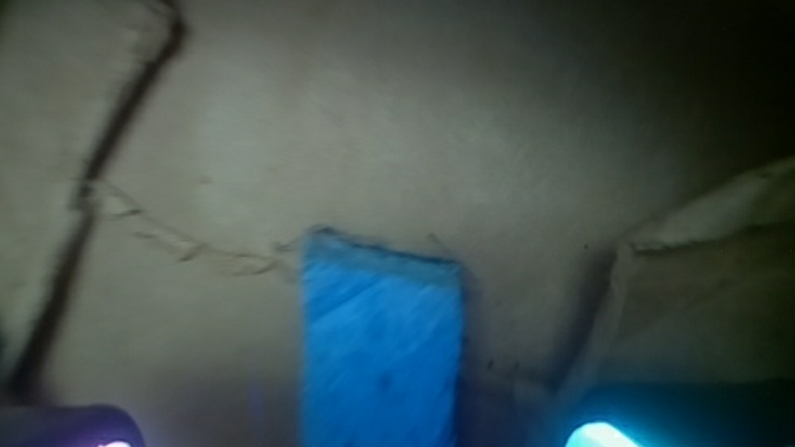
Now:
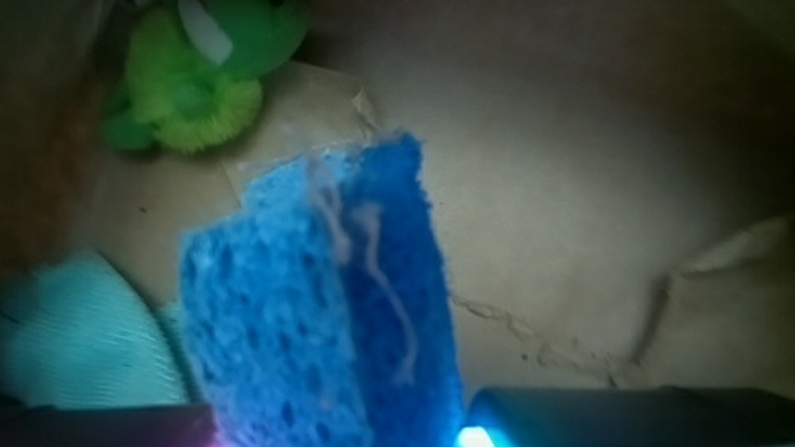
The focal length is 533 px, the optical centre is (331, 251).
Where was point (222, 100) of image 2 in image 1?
out of view
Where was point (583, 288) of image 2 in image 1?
[477, 259]
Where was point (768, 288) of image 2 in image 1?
[774, 266]
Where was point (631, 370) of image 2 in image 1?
[545, 390]
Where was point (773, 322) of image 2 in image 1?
[776, 320]
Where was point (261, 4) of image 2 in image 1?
out of view
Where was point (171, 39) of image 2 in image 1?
out of view
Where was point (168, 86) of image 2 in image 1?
out of view
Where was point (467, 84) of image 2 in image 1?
out of view
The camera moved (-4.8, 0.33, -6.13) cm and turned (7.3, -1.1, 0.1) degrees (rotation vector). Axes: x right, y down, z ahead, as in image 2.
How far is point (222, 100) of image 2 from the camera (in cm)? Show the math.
In image 1: out of view, so can't triangulate
Estimated depth ≈ 16.3 cm
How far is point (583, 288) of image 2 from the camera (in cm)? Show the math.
In image 1: (477, 259)
Lens distortion: small
Corrected for the turn = (477, 259) rotated by (-7.3, 1.1, -0.1) degrees = (490, 327)
Shift in x = 490 − 583 = -93 px
Pixels from centre = 490 − 331 = 159 px
Depth = (focal length × move right − pixels from centre × move ahead) ÷ shift = (533 × (-4.8) − 159 × (-6.13)) ÷ (-93) = (-2558.4 − (-974.67)) ÷ (-93) = -1583.73 ÷ (-93) = 17.0 cm
